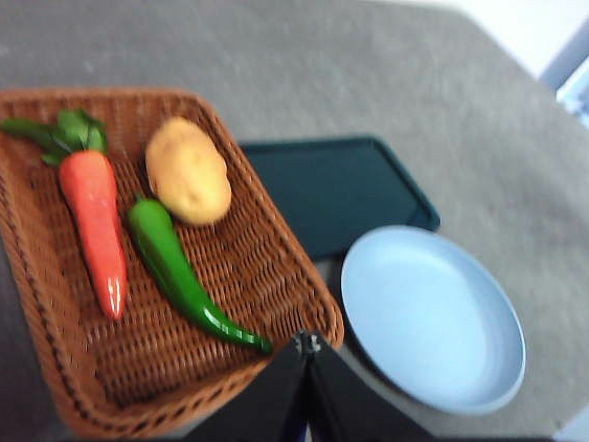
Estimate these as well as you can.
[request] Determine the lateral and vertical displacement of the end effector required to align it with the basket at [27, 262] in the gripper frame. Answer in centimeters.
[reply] 17.6 centimeters to the left, 4.0 centimeters down.
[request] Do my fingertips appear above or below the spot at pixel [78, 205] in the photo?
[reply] Below.
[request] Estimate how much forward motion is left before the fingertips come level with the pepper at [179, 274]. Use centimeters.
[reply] 21.1 centimeters.
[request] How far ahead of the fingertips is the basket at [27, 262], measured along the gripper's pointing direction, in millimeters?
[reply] 164 millimeters.
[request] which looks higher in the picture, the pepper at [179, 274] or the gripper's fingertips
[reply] The pepper at [179, 274].
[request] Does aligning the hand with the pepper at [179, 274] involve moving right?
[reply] No.
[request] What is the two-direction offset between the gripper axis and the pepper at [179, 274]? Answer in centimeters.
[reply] 9.5 centimeters to the left, 6.8 centimeters down.
